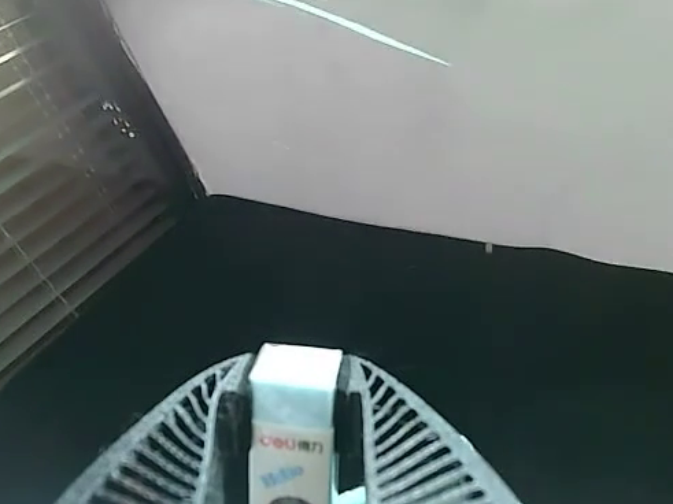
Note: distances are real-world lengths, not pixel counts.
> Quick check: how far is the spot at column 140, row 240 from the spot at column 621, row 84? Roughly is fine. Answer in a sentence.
As the crow flies, the spot at column 140, row 240 to the spot at column 621, row 84 is 494 millimeters.
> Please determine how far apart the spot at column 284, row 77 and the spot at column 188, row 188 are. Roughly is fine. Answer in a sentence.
The Euclidean distance from the spot at column 284, row 77 to the spot at column 188, row 188 measures 246 millimeters.
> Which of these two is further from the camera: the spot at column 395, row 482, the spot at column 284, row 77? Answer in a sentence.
Of the two, the spot at column 395, row 482 and the spot at column 284, row 77, the farther is the spot at column 284, row 77.
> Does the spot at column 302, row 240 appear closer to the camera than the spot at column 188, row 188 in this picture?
yes
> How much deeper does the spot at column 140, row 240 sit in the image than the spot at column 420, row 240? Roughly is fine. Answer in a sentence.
Depth-wise, the spot at column 140, row 240 exceeds the spot at column 420, row 240 by 145 millimeters.
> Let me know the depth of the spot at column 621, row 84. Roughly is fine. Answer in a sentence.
Measured from the camera, the spot at column 621, row 84 is 341 millimeters away.
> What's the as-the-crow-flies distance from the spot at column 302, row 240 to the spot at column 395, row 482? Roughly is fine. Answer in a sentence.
Measured in 3D, the distance from the spot at column 302, row 240 to the spot at column 395, row 482 is 485 millimeters.
